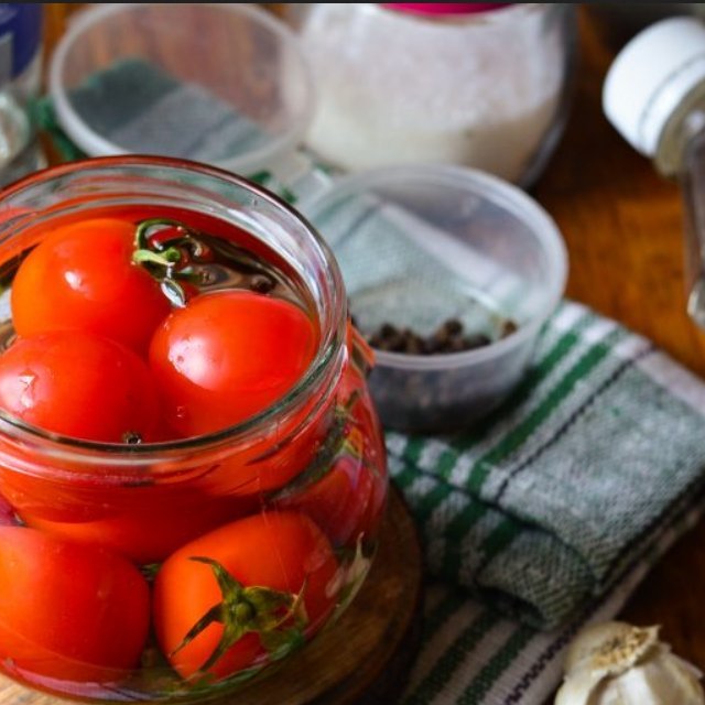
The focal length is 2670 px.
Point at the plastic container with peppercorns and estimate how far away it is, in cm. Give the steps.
Location: (443, 286)
Endpoints: (411, 165), (477, 419)
Apparent size = sqrt((477 - 411)^2 + (419 - 165)^2) = 262 px
Real size ≈ 6.3 cm
Distance = focal length * real size / apparent size = 2670 * 6.3 / 262 = 64.2 cm
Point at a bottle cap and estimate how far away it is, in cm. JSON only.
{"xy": [659, 77], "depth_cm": 63.8}
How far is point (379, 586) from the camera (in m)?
0.553
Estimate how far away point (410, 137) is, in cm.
66.9
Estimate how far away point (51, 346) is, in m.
0.485
